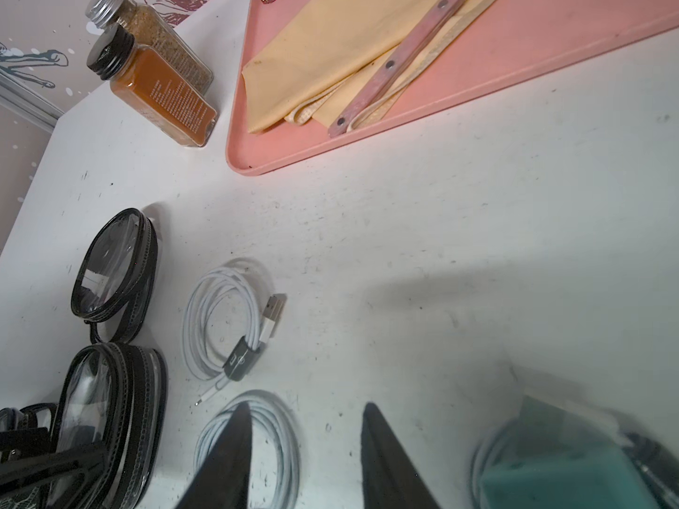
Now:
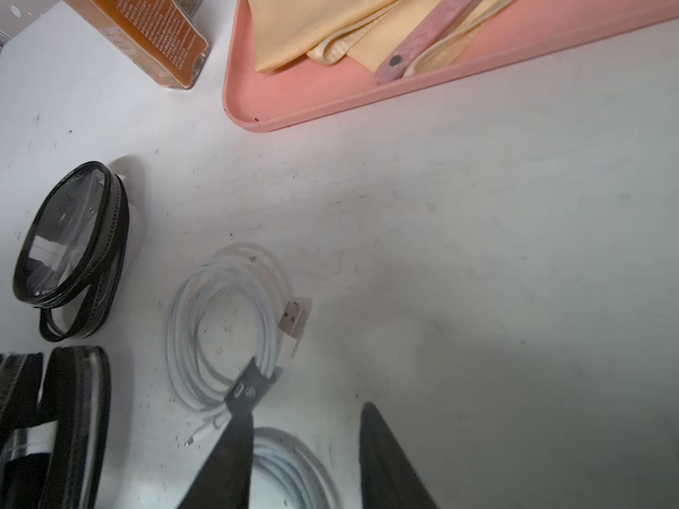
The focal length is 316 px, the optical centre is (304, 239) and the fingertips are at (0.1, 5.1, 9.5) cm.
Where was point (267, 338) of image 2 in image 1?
[253, 322]
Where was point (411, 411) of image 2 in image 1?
[350, 364]
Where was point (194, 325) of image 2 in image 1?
[203, 322]
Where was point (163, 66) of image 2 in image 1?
[183, 131]
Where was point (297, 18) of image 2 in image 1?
[277, 93]
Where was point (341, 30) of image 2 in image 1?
[307, 101]
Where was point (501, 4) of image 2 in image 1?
[410, 79]
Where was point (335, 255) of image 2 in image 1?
[303, 261]
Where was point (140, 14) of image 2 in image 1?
[166, 98]
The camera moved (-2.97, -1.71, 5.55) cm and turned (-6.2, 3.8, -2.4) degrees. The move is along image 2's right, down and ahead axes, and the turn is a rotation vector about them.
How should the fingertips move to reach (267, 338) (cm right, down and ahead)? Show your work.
Same point in image 1: (253, 322)
Lens distortion: small
Without the rotation = (253, 322) rotated by (6.2, -3.8, 2.4) degrees = (230, 285)
Shift in y = 285 − 338 = -53 px
Pixels from centre = 285 − 239 = 46 px
Depth = (focal length × move down − pixels from centre × move ahead) / shift = (316 × (-1.71) − 46 × 5.55) / (-53) = (-540.36 − 255.3) / (-53) = -795.66 / (-53) = 15.0 cm
Right of the camera ≈ -1.8 cm
Down from the camera ≈ 4.4 cm
Offset = (right, down, depth) − fingertips = (-1.8, 4.4, 15.0) − (0.1, 5.1, 9.5) = (-1.9, -0.7, 5.5) cm
Between the fingers? no
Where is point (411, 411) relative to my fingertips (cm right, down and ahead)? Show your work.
Same point in image 1: (350, 364)
Lens distortion: small
Without the rotation = (350, 364) rotated by (6.2, -3.8, 2.4) degrees = (323, 327)
Shift in x = 323 − 411 = -88 px
Pixels from centre = 323 − 304 = 19 px
Depth = (focal length × move right − pixels from centre × move ahead) / shift = (316 × (-2.97) − 19 × 5.55) / (-88) = (-938.52 − 105.45) / (-88) = -1043.97 / (-88) = 11.9 cm
Right of the camera ≈ 4.0 cm
Down from the camera ≈ 6.1 cm
Offset = (right, down, depth) − fingertips = (4.0, 6.1, 11.9) − (0.1, 5.1, 9.5) = (3.9, 1.0, 2.4) cm
Between the fingers? no
